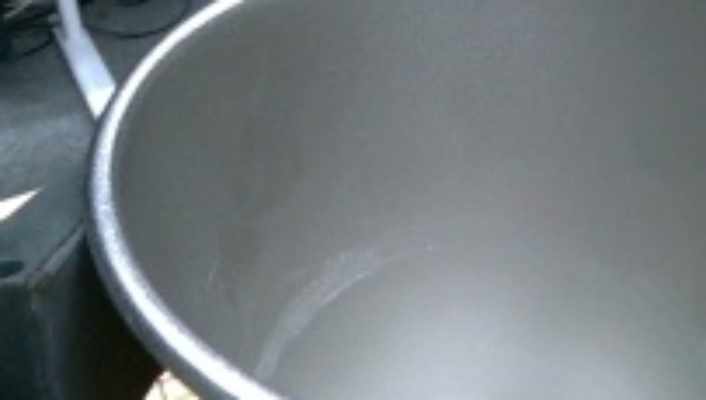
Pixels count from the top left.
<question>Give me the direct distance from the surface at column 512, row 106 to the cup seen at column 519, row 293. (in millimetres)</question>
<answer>40</answer>
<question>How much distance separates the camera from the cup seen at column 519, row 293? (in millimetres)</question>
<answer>130</answer>
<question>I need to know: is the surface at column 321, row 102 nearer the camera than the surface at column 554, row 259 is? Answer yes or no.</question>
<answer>yes</answer>
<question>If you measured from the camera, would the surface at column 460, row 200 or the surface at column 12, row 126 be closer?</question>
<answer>surface at column 460, row 200</answer>
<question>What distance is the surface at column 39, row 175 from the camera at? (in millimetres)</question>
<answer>1448</answer>
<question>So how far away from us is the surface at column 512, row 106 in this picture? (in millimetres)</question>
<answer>104</answer>
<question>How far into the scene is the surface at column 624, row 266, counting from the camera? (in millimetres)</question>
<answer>112</answer>
